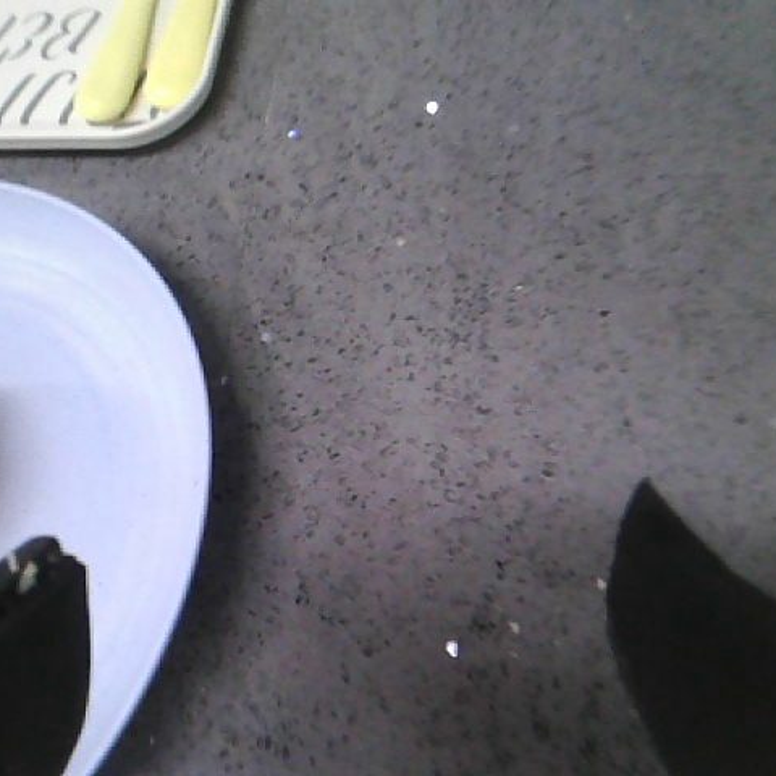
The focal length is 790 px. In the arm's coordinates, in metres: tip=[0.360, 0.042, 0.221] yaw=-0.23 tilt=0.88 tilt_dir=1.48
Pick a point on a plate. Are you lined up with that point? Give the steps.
Plate: at (46, 340)
Going straight down, the gripper lands at: (415, 685)
Gap right in the picture ~ -0.114 m
Gap up in the picture ~ 0.110 m
Picture right, in the arm's axes = (cos(yaw), sin(yaw)) = (cos(-0.23), sin(-0.23)) = (0.974, -0.228)
Picture up, in the arm's axes = (-sin(yaw), cos(yaw)) = (0.228, 0.974)
Move = gap right * picture right + gap up * picture up = -0.114 * (0.974, -0.228) + 0.110 * (0.228, 0.974) = (-0.086, 0.133) m
New position = tip + move = (0.360, 0.042) + (-0.086, 0.133) = (0.274, 0.175) m
Length of the move = sqrt((-0.086)**2 + 0.133**2) = 0.158 m
Lined up (within 0.02 m)? 0.158 >= 0.02, so no
